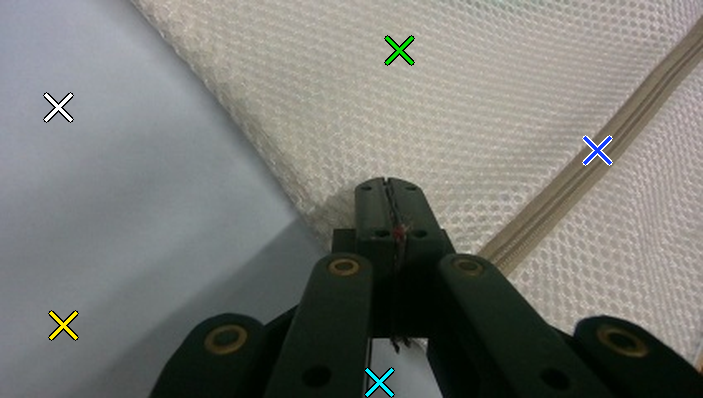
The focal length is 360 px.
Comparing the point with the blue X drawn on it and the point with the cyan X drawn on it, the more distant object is the point with the blue X drawn on it.
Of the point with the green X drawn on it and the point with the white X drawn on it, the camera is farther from the point with the green X drawn on it.
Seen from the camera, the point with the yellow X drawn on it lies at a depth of 85 millimetres.
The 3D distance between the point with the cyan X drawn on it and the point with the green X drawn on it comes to 110 millimetres.
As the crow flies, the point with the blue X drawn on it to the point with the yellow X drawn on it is 186 millimetres.
